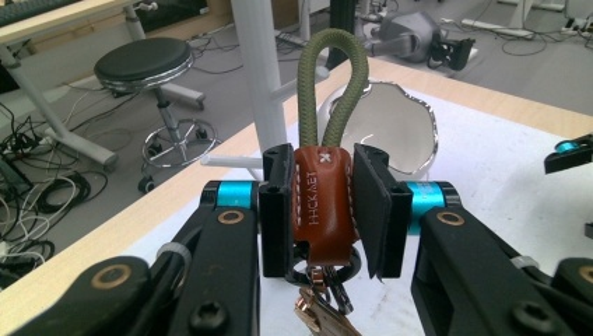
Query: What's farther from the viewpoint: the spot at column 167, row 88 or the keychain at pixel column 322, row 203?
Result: the spot at column 167, row 88
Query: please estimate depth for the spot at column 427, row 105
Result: 0.339 metres
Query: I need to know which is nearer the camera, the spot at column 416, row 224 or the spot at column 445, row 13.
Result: the spot at column 416, row 224
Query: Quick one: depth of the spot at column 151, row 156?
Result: 1.383 metres
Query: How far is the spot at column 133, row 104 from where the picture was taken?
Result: 1.784 metres
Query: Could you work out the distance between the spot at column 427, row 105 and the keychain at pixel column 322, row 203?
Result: 0.290 metres
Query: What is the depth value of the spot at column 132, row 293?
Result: 0.053 metres
